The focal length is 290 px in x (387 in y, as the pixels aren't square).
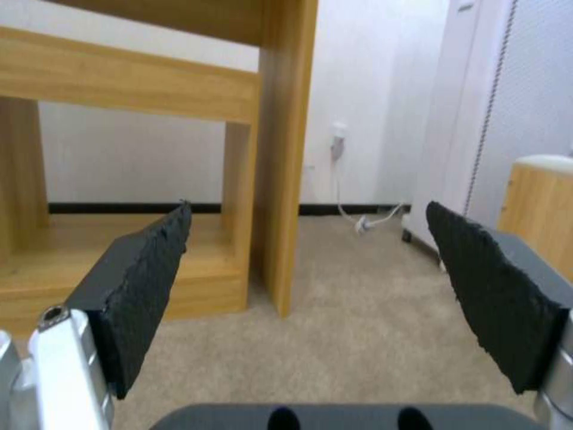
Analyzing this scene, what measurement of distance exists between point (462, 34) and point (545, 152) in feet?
1.620

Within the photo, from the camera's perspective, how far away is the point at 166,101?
0.643 metres

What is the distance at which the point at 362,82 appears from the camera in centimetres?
152.0

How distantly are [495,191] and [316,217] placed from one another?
81.1cm

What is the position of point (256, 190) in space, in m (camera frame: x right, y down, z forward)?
(-0.107, -0.059, 1.022)

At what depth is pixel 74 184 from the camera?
3.839 feet

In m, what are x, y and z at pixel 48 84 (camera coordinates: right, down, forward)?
(-0.464, -0.187, 0.561)

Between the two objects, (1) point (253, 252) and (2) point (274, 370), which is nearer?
(2) point (274, 370)

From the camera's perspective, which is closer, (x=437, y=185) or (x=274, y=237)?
(x=274, y=237)

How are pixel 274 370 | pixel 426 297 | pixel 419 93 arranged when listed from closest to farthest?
pixel 274 370, pixel 426 297, pixel 419 93

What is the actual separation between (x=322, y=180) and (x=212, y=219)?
2.267ft

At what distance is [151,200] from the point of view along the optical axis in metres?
1.292

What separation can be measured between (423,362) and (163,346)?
656mm

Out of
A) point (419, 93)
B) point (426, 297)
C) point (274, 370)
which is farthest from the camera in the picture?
point (419, 93)

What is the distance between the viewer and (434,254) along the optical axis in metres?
1.364

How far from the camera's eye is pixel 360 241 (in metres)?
1.388

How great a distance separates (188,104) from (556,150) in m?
1.418

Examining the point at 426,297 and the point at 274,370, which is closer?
the point at 274,370

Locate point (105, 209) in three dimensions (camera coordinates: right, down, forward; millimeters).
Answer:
(-772, -10, 1231)

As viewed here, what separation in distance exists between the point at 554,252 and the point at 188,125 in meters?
1.317

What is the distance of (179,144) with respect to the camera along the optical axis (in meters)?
1.279

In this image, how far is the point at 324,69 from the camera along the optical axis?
1437 millimetres

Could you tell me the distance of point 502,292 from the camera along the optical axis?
0.084m
